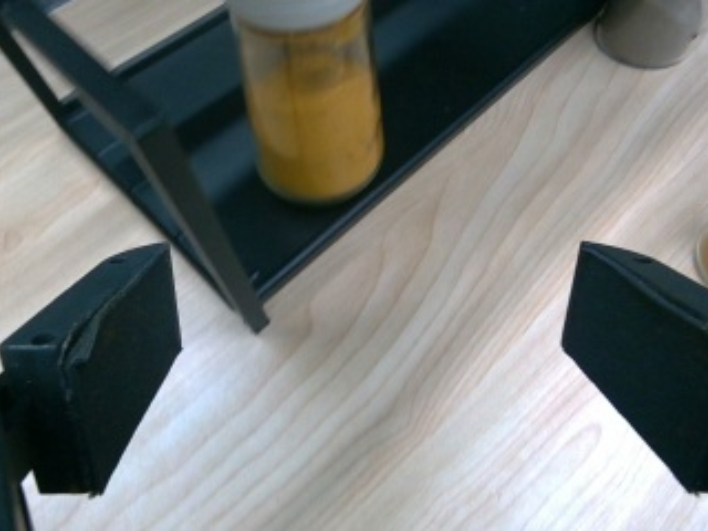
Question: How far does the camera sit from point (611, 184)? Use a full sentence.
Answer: The distance from the camera to point (611, 184) comes out to 28.9 cm.

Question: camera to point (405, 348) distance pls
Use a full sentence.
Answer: Along the camera's viewing axis, point (405, 348) is 24.8 cm out.

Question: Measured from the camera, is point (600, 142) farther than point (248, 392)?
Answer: Yes.

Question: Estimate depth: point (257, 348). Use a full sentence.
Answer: The camera depth at point (257, 348) is 25.0 cm.

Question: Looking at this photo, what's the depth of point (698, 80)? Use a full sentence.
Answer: The range from the camera to point (698, 80) is 33.0 cm.

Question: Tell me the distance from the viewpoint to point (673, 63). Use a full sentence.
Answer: Relative to the camera, point (673, 63) sits at a depth of 33.6 cm.

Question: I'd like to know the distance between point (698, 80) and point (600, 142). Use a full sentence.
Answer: A string stretched from point (698, 80) to point (600, 142) would measure 9.3 cm.

